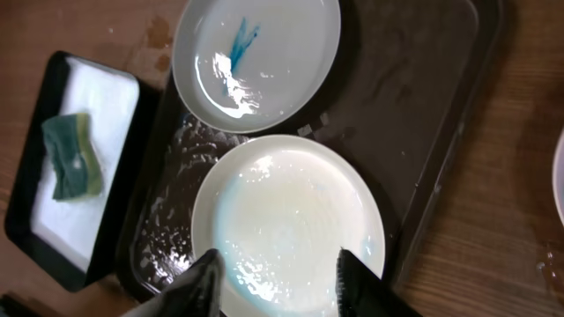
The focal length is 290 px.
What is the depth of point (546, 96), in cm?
20.7
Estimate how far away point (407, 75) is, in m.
0.242
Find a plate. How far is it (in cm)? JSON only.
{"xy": [286, 208], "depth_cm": 27.5}
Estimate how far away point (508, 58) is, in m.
0.216
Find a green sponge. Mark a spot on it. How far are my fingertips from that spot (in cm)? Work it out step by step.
Where the fingertips would meet: pixel (278, 262), depth ≈ 9.5 cm
Green sponge: pixel (71, 154), depth ≈ 36.3 cm
Forward = object depth − fingertip depth = 36.3 − 9.5 = 26.8 cm
Right of the fingertips ≈ -26.6 cm
Down from the fingertips ≈ -3.9 cm
Total distance = √(forward² + right² + down²) = √(26.8² + (-26.6)² + (-3.9)²) = 38.0 cm
